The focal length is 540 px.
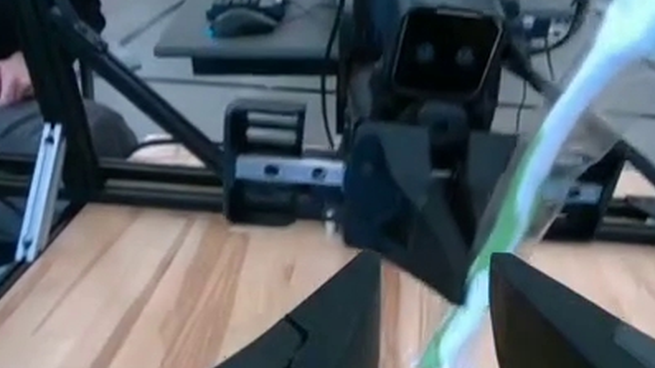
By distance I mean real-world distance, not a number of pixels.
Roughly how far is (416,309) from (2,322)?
0.385 m

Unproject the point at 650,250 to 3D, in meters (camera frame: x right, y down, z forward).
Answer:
(0.382, 0.078, 0.594)

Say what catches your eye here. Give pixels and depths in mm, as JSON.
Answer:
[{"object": "brush", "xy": [570, 108], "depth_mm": 107}]

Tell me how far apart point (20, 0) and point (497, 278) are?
586mm

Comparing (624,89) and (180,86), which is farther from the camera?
(180,86)

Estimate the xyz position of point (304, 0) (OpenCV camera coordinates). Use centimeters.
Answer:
(-4.7, -39.4, 116.1)

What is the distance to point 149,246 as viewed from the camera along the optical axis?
61.0 cm

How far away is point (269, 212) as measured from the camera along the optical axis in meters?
0.244

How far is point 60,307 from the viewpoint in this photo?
21.16 inches

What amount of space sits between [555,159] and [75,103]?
0.598 meters

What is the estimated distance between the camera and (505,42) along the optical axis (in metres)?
0.221

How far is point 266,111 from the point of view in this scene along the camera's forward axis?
232 millimetres

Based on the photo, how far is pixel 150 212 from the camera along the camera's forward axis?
2.172 ft

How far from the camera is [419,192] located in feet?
0.642

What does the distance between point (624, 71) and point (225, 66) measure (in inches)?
35.57

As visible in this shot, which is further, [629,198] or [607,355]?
[629,198]

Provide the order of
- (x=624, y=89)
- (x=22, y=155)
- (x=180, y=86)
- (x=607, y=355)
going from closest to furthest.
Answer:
(x=607, y=355) < (x=624, y=89) < (x=22, y=155) < (x=180, y=86)

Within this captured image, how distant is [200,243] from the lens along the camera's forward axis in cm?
61.5
